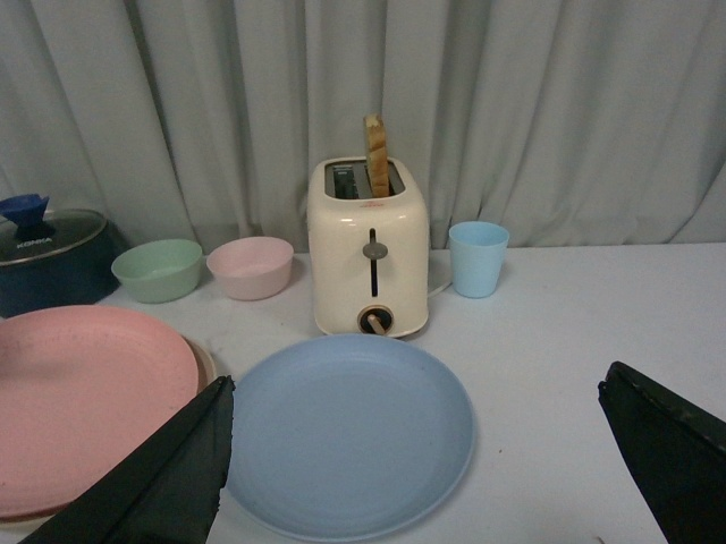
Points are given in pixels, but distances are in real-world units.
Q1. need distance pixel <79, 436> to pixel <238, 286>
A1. 246 millimetres

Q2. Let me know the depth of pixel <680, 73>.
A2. 567 millimetres

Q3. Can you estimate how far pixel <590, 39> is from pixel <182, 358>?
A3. 612 millimetres

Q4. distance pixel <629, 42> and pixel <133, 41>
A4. 599 millimetres

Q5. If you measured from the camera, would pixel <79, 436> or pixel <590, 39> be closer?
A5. pixel <79, 436>

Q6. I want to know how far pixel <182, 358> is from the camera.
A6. 481 millimetres

